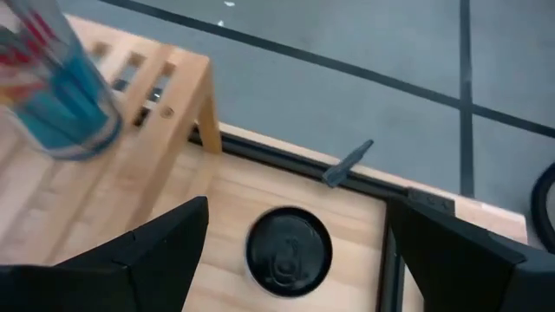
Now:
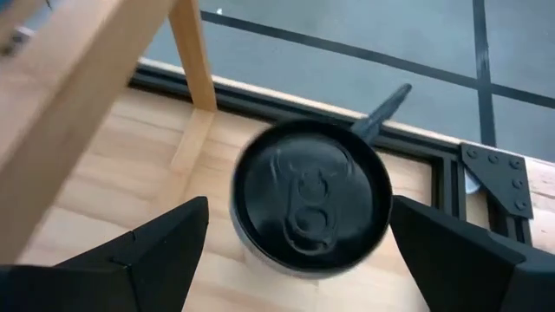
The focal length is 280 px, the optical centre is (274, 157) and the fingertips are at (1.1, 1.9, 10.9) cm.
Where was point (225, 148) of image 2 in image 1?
[227, 184]
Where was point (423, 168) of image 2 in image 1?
[379, 204]
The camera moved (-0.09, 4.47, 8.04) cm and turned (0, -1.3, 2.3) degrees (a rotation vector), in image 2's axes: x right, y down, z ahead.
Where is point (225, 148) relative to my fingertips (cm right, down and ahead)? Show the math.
Match in image 1: (227, 184)
Lens distortion: small
Corrected for the turn = (227, 184) rotated by (0, 1.3, -2.3) degrees = (235, 186)
Shift in y = 186 - 148 = 38 px
Pixels from centre = 186 - 157 = 29 px
Depth = (focal length * move down - pixels from centre * move ahead) / shift = (280 * 4.47 - 29 * 8.04) / 38 = (1251.6 - 233.16) / 38 = 1018.44 / 38 = 26.8 cm
Right of the camera = (x - centre x) * depth / focal length = (225 - 274) * 26.8 / 280 = -4.7 cm
Down from the camera = (y - centre y) * depth / focal length = (148 - 157) * 26.8 / 280 = -0.9 cm
Offset = (right, down, depth) - fingertips = (-4.7, -0.9, 26.8) - (1.1, 1.9, 10.9) = (-5.8, -2.8, 15.9) cm
Between the fingers? no
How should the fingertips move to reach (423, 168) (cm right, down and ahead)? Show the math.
Match in image 1: (379, 204)
Lens distortion: small
Corrected for the turn = (379, 204) rotated by (0, 1.3, -2.3) degrees = (388, 200)
Shift in x = 388 - 423 = -35 px
Pixels from centre = 388 - 274 = 114 px
Depth = (focal length * move right - pixels from centre * move ahead) / shift = (280 * (-0.09) - 114 * 8.04) / (-35) = (-25.2 - 916.56) / (-35) = -941.76 / (-35) = 26.9 cm
Right of the camera ≈ 14.5 cm
Down from the camera ≈ 1.0 cm
Offset = (right, down, depth) - fingertips = (14.5, 1.0, 26.9) - (1.1, 1.9, 10.9) = (13.4, -0.9, 16.0) cm
Between the fingers? no
